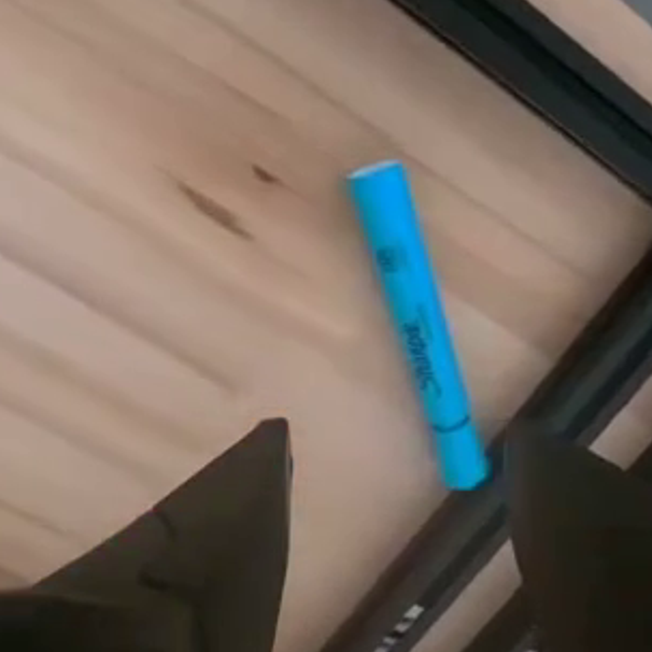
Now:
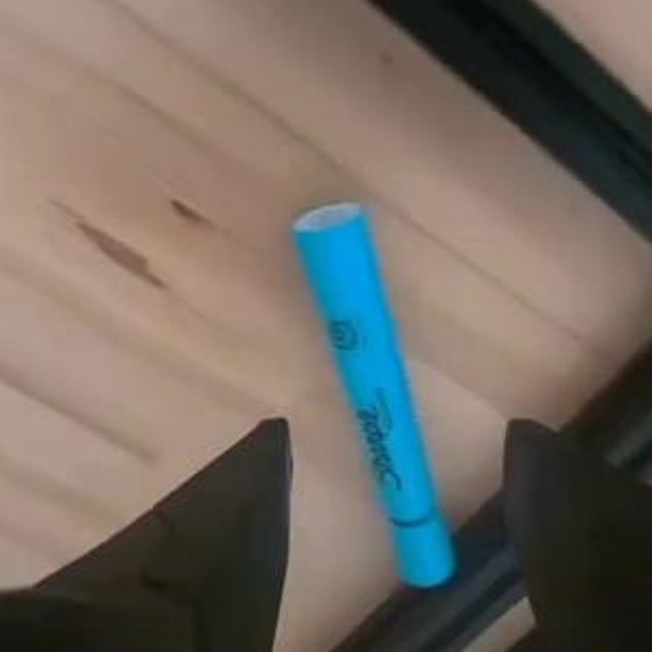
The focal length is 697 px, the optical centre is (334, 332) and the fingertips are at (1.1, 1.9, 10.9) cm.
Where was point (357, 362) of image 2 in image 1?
[400, 282]
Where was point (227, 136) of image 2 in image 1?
[296, 114]
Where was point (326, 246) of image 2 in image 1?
[373, 189]
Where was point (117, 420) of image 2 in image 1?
[208, 356]
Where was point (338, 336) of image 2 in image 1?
[385, 262]
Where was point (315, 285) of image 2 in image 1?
[365, 221]
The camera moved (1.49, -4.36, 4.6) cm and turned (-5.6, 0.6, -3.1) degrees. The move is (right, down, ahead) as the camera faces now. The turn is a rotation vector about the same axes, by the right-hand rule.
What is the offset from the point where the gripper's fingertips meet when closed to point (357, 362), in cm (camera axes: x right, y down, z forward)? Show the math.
Same point in image 1: (400, 282)
Lens distortion: small
Without the rotation = (400, 282) rotated by (5.6, -0.6, 3.1) degrees = (398, 216)
Parallax in y = 216 − 362 = -146 px
Pixels from centre = 216 − 332 = -116 px
Depth = (focal length × move down − pixels from centre × move ahead) ÷ parallax = (697 × (-4.36) − (-116) × 4.6) ÷ (-146) = (-3038.92 − (-533.6)) ÷ (-146) = -2505.32 ÷ (-146) = 17.2 cm
Right of the camera = (x − centre x) × depth ÷ focal length = (357 − 334) × 17.2 ÷ 697 = 0.6 cm
Down from the camera = (y − centre y) × depth ÷ focal length = (362 − 332) × 17.2 ÷ 697 = 0.7 cm
Offset = (right, down, depth) − fingertips = (0.6, 0.7, 17.2) − (1.1, 1.9, 10.9) = (-0.5, -1.2, 6.3) cm
Between the fingers? no
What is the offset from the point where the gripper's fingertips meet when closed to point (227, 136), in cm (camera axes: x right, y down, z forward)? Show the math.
Same point in image 1: (296, 114)
Lens distortion: small
Without the rotation = (296, 114) rotated by (5.6, -0.6, 3.1) degrees = (301, 34)
Parallax in y = 34 − 136 = -102 px
Pixels from centre = 34 − 332 = -298 px
Depth = (focal length × move down − pixels from centre × move ahead) ÷ parallax = (697 × (-4.36) − (-298) × 4.6) ÷ (-102) = (-3038.92 − (-1370.8)) ÷ (-102) = -1668.12 ÷ (-102) = 16.4 cm
Right of the camera = (x − centre x) × depth ÷ focal length = (227 − 334) × 16.4 ÷ 697 = -2.5 cm
Down from the camera = (y − centre y) × depth ÷ focal length = (136 − 332) × 16.4 ÷ 697 = -4.6 cm
Offset = (right, down, depth) − fingertips = (-2.5, -4.6, 16.4) − (1.1, 1.9, 10.9) = (-3.6, -6.5, 5.5) cm
Between the fingers? no
